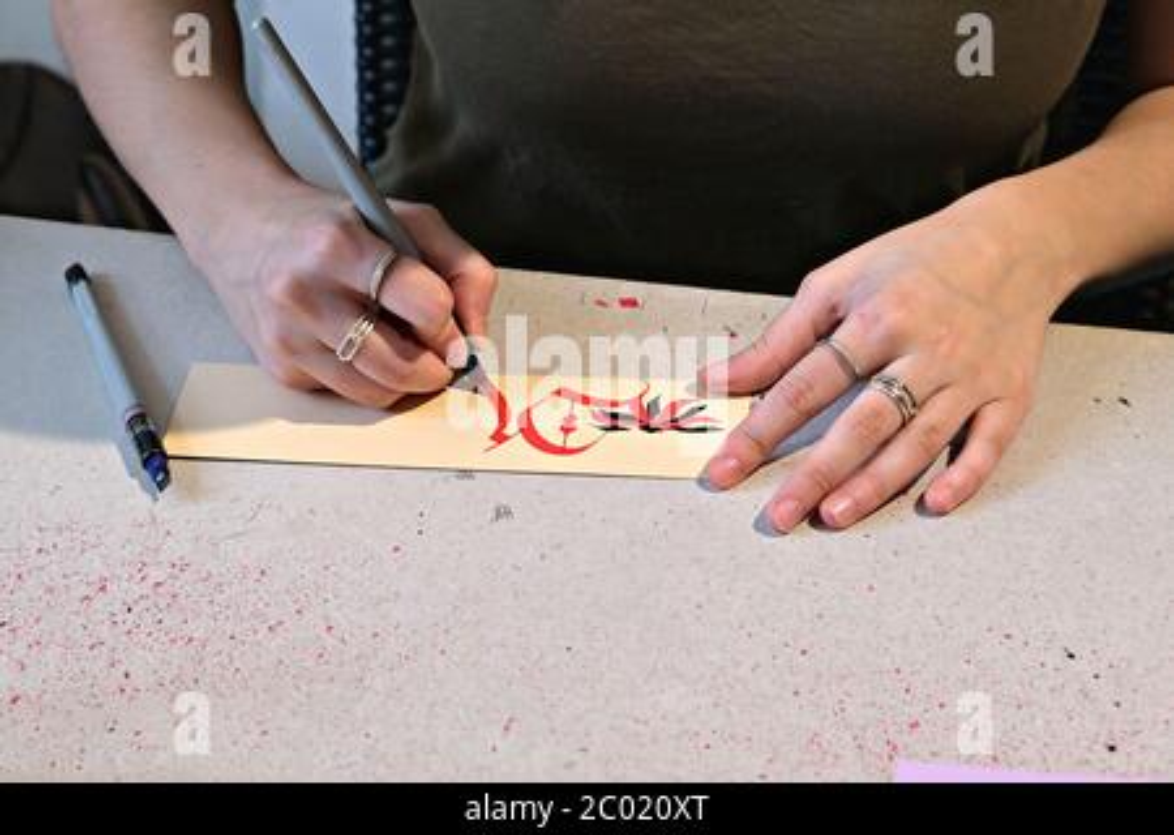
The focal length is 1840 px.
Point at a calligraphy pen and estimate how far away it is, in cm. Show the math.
Position in the image: (348, 165)
Endpoints: (259, 19), (478, 379)
Size in the image = sqrt((478 - 259)^2 + (379 - 19)^2) = 421 px
True size: about 14.0 cm
Distance = focal length * true size / size in the image = 1840 * 14.0 / 421 = 61.2 cm
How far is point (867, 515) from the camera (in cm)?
60.0
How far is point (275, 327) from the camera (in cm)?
63.0
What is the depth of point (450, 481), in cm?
60.5
